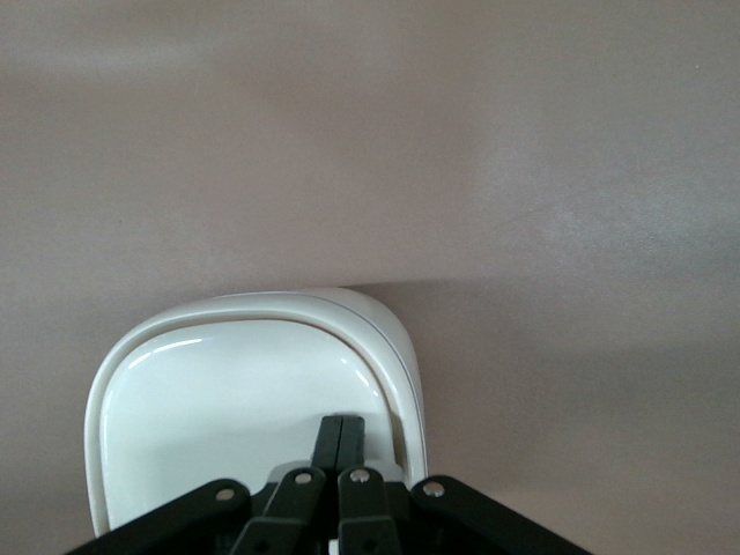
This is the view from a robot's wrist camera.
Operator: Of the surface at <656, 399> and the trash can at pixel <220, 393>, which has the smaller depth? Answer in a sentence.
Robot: Depth-wise, of the surface at <656, 399> and the trash can at pixel <220, 393>, the nearer is the trash can at pixel <220, 393>.
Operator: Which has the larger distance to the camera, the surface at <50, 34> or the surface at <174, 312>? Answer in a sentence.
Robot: Between the surface at <174, 312> and the surface at <50, 34>, the one that lies farther from the camera is the surface at <50, 34>.
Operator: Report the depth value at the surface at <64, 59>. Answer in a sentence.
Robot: The surface at <64, 59> appears at a camera distance of 31.0cm.
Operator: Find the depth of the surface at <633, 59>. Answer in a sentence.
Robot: The distance from the camera to the surface at <633, 59> is 26.8cm.
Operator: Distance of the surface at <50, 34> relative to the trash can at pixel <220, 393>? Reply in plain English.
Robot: Straight-line distance, the trash can at pixel <220, 393> to the surface at <50, 34>: 31.4cm.
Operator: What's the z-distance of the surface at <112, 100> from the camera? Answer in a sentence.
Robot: Seen from the camera, the surface at <112, 100> lies at a depth of 30.7cm.
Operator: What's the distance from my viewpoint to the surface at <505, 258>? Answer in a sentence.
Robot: Measured from the camera, the surface at <505, 258> is 28.3cm away.
